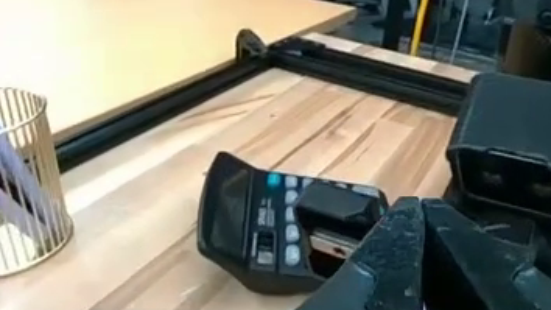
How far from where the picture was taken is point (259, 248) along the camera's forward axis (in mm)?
331

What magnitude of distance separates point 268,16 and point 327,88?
0.356 meters

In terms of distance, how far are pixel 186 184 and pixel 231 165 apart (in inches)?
2.63

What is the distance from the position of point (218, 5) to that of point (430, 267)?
3.160ft

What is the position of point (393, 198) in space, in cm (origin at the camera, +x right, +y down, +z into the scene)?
(10.1, 3.8, 42.5)

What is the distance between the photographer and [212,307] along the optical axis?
0.324 m

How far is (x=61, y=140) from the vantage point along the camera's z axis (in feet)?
1.551

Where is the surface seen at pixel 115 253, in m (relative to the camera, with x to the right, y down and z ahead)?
(-0.106, 0.066, 0.368)

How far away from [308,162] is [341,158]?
3.4cm

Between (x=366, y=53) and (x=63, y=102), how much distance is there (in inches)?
16.48

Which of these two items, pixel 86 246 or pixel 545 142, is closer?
pixel 545 142

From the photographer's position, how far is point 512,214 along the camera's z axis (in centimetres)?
17.7

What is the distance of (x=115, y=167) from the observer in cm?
46.4

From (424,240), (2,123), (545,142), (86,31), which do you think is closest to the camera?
(424,240)

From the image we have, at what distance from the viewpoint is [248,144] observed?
50.4 centimetres

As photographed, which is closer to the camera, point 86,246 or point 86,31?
point 86,246

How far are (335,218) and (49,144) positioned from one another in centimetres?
22.2

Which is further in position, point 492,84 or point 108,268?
point 108,268

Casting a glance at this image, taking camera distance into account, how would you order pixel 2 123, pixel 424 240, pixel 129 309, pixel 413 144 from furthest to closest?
pixel 413 144
pixel 2 123
pixel 129 309
pixel 424 240

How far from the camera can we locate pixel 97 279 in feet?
1.137

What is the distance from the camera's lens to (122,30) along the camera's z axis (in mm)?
822

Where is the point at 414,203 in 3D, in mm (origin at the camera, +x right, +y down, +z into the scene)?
(28, 10, 98)

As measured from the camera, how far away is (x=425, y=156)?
0.488 meters
